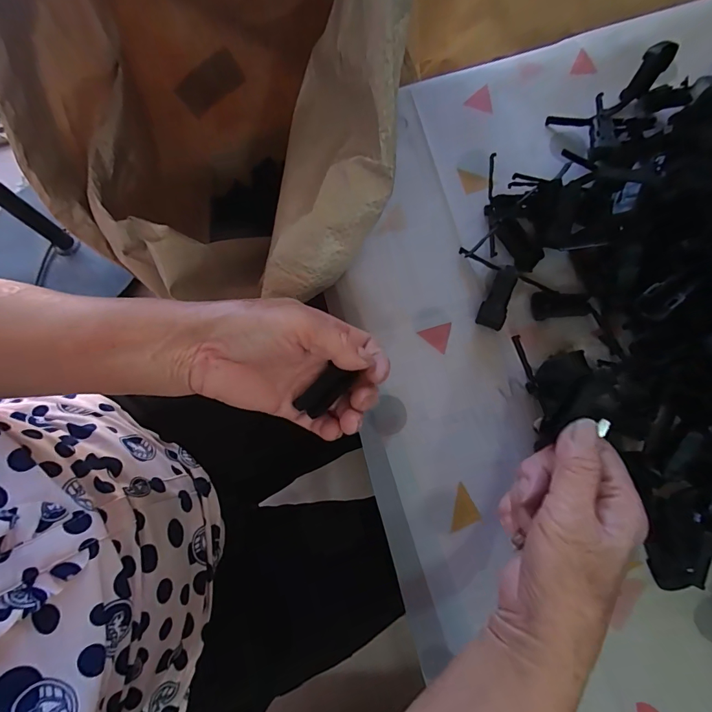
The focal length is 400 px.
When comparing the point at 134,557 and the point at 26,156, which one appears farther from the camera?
the point at 26,156

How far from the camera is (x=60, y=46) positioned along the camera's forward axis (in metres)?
0.345

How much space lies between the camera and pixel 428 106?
345 millimetres

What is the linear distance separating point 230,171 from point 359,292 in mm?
493

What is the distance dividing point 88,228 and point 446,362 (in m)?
0.352

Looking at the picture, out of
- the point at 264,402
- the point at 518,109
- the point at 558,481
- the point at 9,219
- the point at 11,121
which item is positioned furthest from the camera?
the point at 9,219

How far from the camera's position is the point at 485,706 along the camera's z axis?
0.198 m

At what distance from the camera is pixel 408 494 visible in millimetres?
304

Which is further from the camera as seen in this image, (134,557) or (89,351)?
(134,557)

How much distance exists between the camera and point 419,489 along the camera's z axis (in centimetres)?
30.3

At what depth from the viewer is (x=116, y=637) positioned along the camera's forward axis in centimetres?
25.3

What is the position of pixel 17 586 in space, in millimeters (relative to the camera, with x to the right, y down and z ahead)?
(-186, 126, 217)

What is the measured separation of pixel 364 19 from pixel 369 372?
0.204 metres

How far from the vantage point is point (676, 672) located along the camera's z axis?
281 millimetres

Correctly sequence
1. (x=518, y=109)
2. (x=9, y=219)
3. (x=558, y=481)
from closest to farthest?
(x=558, y=481) < (x=518, y=109) < (x=9, y=219)

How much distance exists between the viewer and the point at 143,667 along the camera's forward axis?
28.5 cm

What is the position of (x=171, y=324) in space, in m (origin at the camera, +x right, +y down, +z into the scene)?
(-0.110, -0.019, 0.235)

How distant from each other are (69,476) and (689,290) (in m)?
0.427

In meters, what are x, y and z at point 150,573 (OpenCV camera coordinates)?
(-0.151, 0.159, 0.290)

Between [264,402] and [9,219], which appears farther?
[9,219]

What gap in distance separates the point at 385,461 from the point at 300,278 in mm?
157

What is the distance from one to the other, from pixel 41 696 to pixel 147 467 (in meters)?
0.155

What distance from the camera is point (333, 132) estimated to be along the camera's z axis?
0.290 metres
